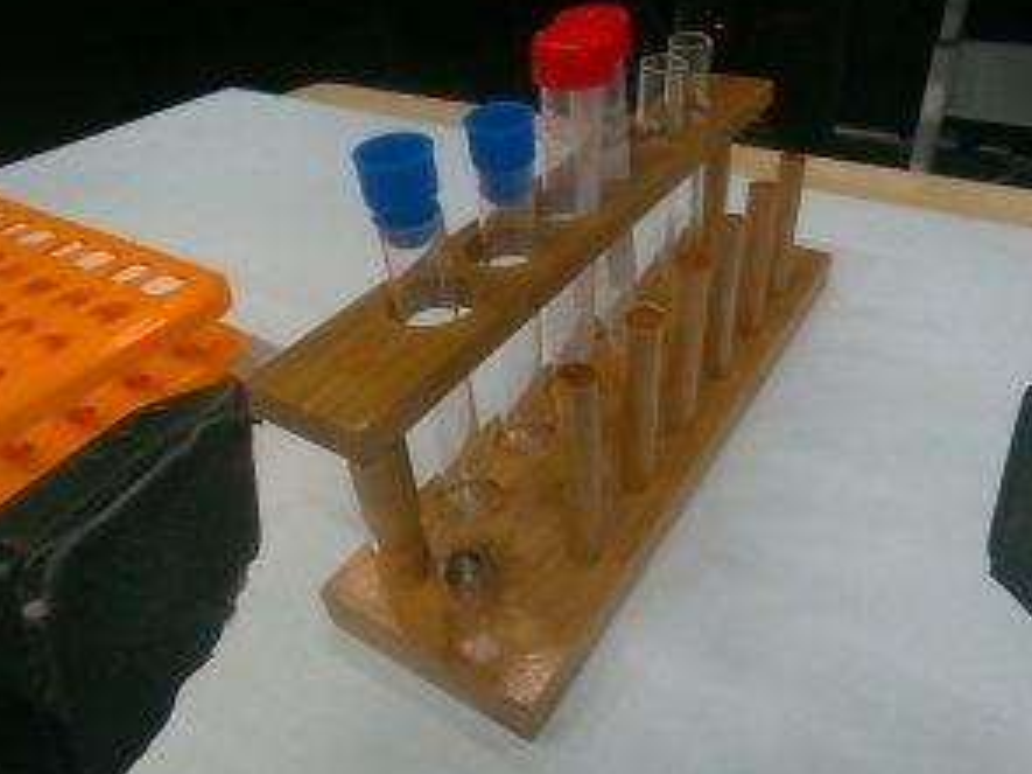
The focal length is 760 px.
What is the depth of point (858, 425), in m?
0.260
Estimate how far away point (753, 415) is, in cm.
26.8
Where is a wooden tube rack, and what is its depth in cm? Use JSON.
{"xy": [358, 379], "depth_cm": 15.6}
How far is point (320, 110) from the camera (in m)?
0.594
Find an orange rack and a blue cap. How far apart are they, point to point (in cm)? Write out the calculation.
Orange rack: pixel (1, 327), depth ≈ 26.1 cm
Blue cap: pixel (393, 155), depth ≈ 16.6 cm
Offset in the image plane ≈ 15.8 cm
Depth offset = 26.1 - 16.6 = 9.5 cm
Total distance = √(offset in the image plane² + depth offset²) = √(15.8² + 9.5²) = 18.4 cm
